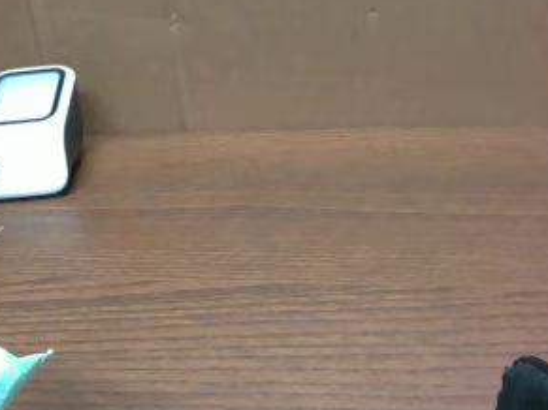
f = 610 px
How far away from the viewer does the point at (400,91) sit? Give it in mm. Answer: Roughly 601 mm from the viewpoint.
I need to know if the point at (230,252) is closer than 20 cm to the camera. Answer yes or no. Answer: no
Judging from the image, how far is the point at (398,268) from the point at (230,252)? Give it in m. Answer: Roughly 0.117 m in a straight line.
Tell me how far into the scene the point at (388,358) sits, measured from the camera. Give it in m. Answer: Approximately 0.352 m.
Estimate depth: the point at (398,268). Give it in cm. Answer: I'd say 42.3 cm.
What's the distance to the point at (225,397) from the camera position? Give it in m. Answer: It's roughly 0.332 m from the lens.
